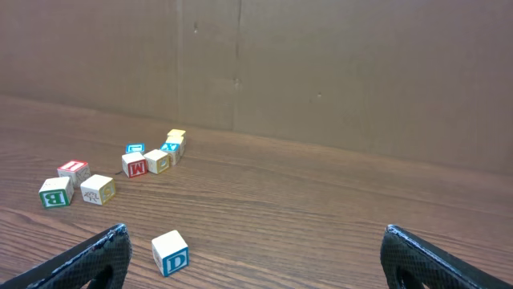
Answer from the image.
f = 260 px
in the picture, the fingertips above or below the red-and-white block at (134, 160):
below
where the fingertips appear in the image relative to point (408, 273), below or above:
above
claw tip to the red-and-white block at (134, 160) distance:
389mm
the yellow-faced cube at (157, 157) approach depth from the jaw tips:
321mm
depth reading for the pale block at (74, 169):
391mm
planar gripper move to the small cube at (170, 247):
91mm left, 145mm down
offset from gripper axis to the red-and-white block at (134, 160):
201mm left, 133mm down
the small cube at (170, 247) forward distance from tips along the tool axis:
134mm
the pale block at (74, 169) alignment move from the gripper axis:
275mm left, 127mm down
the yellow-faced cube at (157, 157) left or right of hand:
left
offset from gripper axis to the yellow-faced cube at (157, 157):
168mm left, 135mm down
